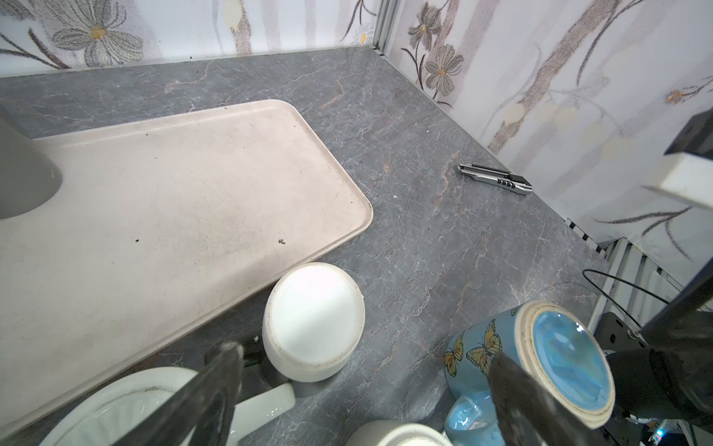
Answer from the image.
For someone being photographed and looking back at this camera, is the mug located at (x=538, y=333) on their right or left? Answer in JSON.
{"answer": "left"}
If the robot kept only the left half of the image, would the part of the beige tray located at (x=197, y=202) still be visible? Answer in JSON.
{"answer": "yes"}
